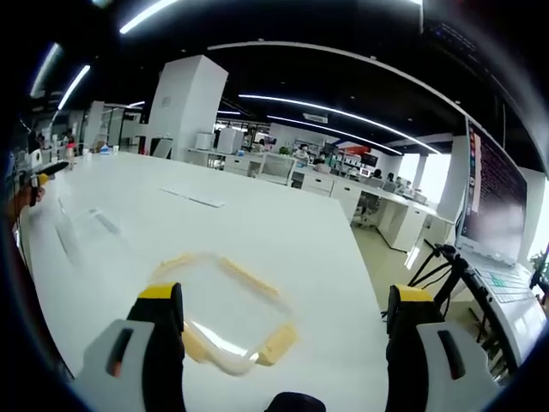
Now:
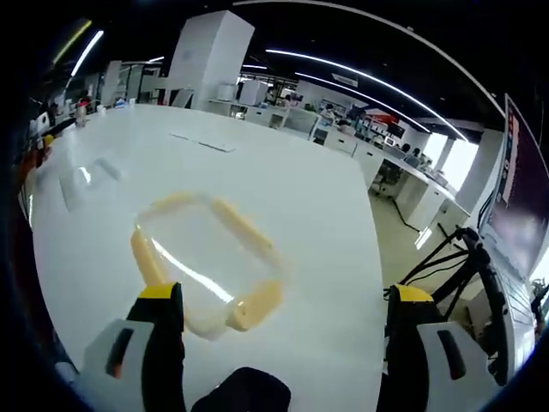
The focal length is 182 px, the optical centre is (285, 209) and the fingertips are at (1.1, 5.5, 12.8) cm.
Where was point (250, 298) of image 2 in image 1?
[271, 339]
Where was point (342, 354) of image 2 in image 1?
[355, 371]
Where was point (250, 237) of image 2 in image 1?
[257, 288]
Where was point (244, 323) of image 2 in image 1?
[270, 358]
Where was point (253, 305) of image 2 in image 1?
[274, 344]
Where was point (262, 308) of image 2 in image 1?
[282, 346]
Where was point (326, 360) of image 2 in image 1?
[342, 379]
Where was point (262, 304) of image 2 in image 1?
[282, 342]
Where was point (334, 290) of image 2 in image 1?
[339, 322]
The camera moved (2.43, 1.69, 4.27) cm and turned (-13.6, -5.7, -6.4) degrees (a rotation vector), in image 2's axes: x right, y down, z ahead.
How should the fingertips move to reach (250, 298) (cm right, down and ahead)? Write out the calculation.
Match in image 1: (271, 339)
Lens distortion: too large to triangulate
Depth ≈ 17.4 cm
Right of the camera ≈ -3.7 cm
Down from the camera ≈ 9.4 cm
From the fingertips = (right, down, depth) − fingertips = (-3.7, 9.4, 17.4) − (1.1, 5.5, 12.8) = (-4.8, 3.9, 4.6) cm
Would closing now pinch that exact spot? no
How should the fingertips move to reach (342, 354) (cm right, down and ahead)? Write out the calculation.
Match in image 1: (355, 371)
Lens distortion: too large to triangulate
Depth ≈ 14.4 cm
Right of the camera ≈ 6.3 cm
Down from the camera ≈ 15.8 cm
From the fingertips = (right, down, depth) − fingertips = (6.3, 15.8, 14.4) − (1.1, 5.5, 12.8) = (5.2, 10.3, 1.6) cm
Would closing now pinch that exact spot? no
